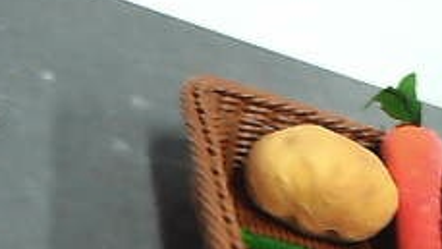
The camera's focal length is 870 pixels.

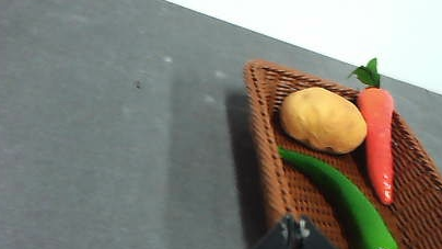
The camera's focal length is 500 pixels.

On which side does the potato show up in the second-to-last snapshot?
Right.
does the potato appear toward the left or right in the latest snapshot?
Right.
